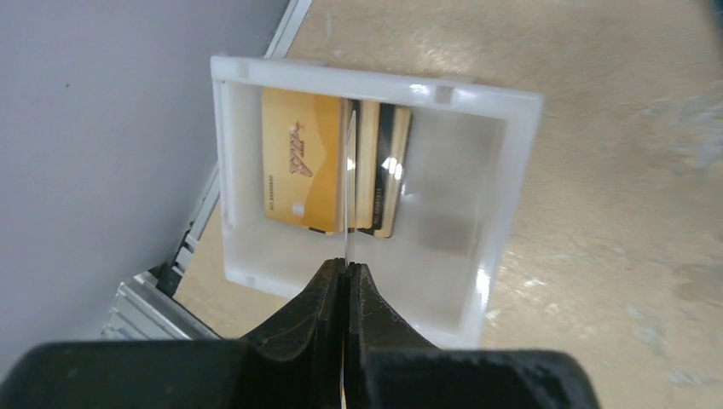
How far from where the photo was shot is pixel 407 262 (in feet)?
0.822

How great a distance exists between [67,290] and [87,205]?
9.7cm

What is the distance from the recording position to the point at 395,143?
0.715ft

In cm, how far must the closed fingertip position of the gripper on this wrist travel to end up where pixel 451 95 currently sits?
8.5

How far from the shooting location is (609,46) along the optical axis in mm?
182

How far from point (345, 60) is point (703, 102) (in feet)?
0.618

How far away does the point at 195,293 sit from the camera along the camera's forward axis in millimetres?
344

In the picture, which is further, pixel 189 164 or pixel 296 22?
pixel 189 164

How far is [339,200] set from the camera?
0.700 feet

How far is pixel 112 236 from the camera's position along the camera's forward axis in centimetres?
29.0

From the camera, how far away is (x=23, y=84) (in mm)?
162

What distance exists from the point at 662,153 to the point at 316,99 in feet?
0.601

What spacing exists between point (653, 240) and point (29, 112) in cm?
33.2

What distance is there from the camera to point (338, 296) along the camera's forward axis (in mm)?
108

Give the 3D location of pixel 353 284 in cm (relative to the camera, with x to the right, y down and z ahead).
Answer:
(-0.4, 2.4, 11.6)

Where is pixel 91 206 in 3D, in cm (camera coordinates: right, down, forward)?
(-19.0, -0.1, 24.9)

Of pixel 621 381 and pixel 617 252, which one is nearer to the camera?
pixel 617 252

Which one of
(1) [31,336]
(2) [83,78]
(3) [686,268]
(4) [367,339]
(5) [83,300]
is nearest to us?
(4) [367,339]

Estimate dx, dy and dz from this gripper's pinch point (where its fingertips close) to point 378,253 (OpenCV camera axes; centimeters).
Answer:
(1.6, 0.7, 10.5)

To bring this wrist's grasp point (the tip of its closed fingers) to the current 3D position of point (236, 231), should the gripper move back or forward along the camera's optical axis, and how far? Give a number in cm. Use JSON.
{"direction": "forward", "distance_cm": 7.4}

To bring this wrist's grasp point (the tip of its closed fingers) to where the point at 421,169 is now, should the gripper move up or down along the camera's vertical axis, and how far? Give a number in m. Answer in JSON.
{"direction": "up", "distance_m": 0.049}

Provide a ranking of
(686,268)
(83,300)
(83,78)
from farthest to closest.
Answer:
(83,300) → (686,268) → (83,78)

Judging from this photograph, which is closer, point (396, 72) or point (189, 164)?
point (396, 72)

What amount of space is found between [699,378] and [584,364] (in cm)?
6.2

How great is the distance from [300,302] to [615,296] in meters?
0.215

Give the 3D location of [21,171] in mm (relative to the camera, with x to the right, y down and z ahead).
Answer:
(-179, -19, 188)

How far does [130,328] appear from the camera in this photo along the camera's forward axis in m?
0.386
